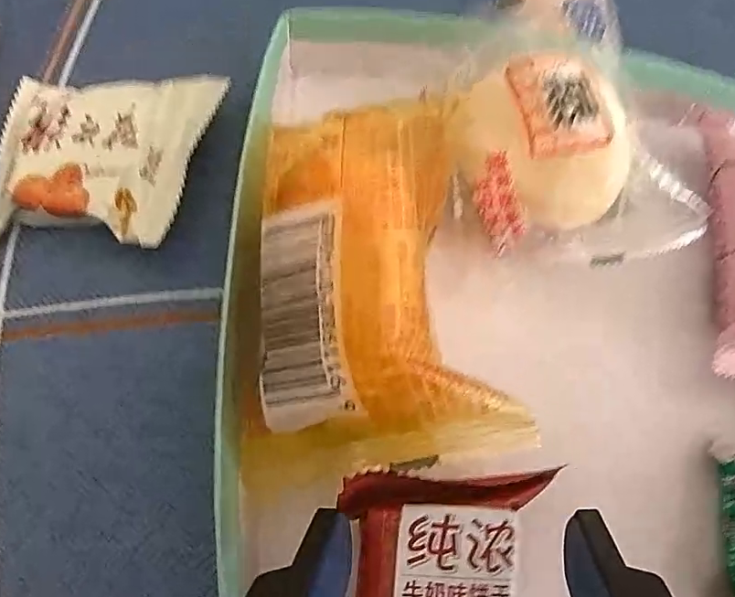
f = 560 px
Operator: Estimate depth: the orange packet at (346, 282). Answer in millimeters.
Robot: 122 millimeters from the camera.
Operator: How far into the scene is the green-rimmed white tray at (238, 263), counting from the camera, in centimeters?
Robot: Approximately 14.4 centimeters.
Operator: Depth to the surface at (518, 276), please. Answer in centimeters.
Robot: Depth: 17.7 centimeters.
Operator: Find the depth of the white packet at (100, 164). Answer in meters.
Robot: 0.167 meters, roughly.
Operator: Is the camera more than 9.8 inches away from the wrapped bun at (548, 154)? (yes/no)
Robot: No.
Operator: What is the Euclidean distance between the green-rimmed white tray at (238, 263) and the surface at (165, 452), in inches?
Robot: Best guess: 2.4 inches.
